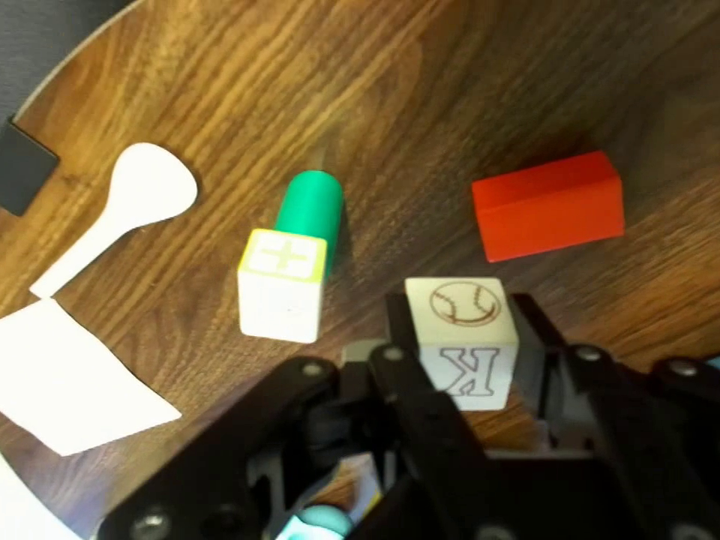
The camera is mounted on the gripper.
- Tell me how far into the scene the green block at (312, 202) sits, measured from the camera.
(1) 244 mm
(2) 114 mm
(3) 167 mm
- (1) 244 mm
- how much deeper in the frame is the red rectangle block at (547, 208) than the point at (607, 427)
(1) 70 mm
(2) 282 mm
(3) 140 mm
- (3) 140 mm
- how far the red rectangle block at (547, 208) from the green block at (312, 202)
(1) 101 mm
(2) 53 mm
(3) 27 mm
(4) 14 mm
- (1) 101 mm
- Along the optical axis, what's the offset from the point at (536, 307) to the point at (40, 427)?
(1) 135 mm
(2) 71 mm
(3) 488 mm
(4) 256 mm
- (4) 256 mm
- The point at (373, 304) is how far from the camera?
(1) 446 mm
(2) 223 mm
(3) 315 mm
(4) 157 mm
- (3) 315 mm
